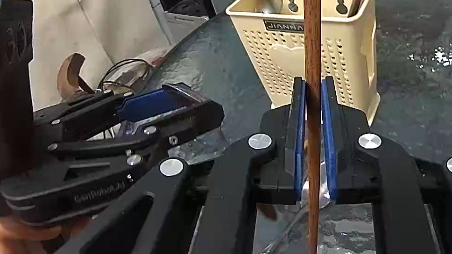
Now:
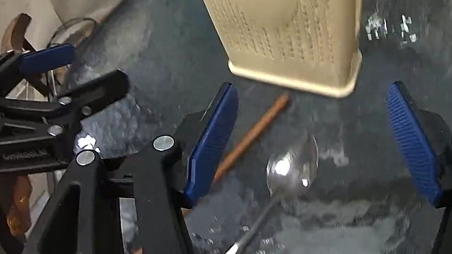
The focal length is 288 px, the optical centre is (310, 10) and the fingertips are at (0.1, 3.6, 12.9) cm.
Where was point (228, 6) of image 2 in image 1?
[269, 64]
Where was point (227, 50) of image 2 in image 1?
[269, 94]
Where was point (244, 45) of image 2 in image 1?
[282, 91]
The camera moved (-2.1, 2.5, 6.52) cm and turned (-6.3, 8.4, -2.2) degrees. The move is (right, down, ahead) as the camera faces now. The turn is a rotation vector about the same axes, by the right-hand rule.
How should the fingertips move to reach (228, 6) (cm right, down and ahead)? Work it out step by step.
In image 1: (269, 64)
Lens distortion: too large to triangulate
Depth ≈ 23.6 cm
Right of the camera ≈ -6.9 cm
Down from the camera ≈ -0.4 cm
From the fingertips = (right, down, depth) - fingertips = (-6.9, -0.4, 23.6) - (0.1, 3.6, 12.9) = (-7.0, -4.0, 10.7) cm
Between the fingers? no
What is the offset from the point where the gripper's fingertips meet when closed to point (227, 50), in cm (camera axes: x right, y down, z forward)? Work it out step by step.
In image 1: (269, 94)
Lens distortion: too large to triangulate
Depth ≈ 28.1 cm
Right of the camera ≈ -8.4 cm
Down from the camera ≈ 4.0 cm
From the fingertips = (right, down, depth) - fingertips = (-8.4, 4.0, 28.1) - (0.1, 3.6, 12.9) = (-8.5, 0.4, 15.2) cm
Between the fingers? no
